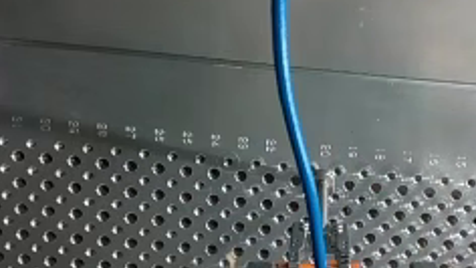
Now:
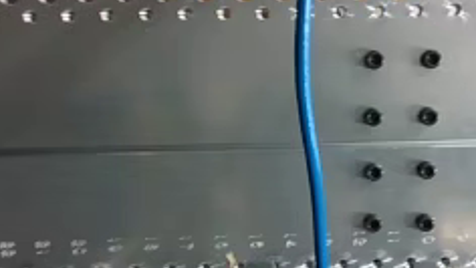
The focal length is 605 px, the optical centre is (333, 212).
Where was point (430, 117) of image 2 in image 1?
out of view
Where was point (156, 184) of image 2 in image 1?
[396, 108]
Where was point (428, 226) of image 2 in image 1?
out of view
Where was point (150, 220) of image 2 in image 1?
[386, 137]
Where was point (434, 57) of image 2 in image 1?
out of view
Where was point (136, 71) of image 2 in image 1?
[400, 18]
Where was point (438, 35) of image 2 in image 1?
out of view
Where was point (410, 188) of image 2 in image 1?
out of view
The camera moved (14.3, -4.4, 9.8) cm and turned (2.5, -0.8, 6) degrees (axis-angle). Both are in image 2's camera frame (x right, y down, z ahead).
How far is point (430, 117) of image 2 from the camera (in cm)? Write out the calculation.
Same point in image 1: out of view, so can't triangulate
Estimated depth: about 33.2 cm
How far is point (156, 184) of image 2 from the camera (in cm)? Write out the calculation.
Same point in image 1: (396, 108)
Lens distortion: small
Corrected for the turn = (396, 108) rotated by (-2.5, 0.8, -6) degrees = (394, 128)
Disparity in x = 394 - 156 = 238 px
Pixels from centre = 394 - 333 = 61 px
Depth = (focal length * move right - pixels from centre * move ahead) / disparity = (605 * 14.3 - 61 * 9.8) / 238 = (8651.5 - 597.8) / 238 = 8053.7 / 238 = 33.8 cm
